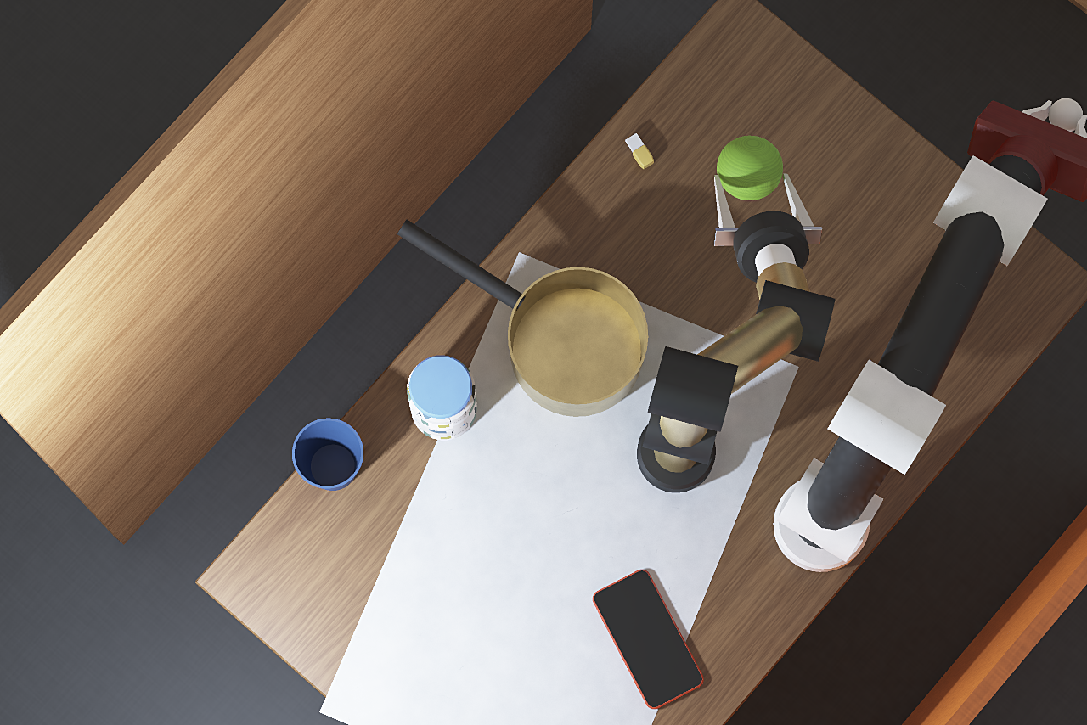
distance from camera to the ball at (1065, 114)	3.6 m.
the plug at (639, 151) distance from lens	3.8 m.
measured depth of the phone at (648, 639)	3.7 m.
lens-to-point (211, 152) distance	3.4 m.
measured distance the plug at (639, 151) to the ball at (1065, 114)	0.6 m.
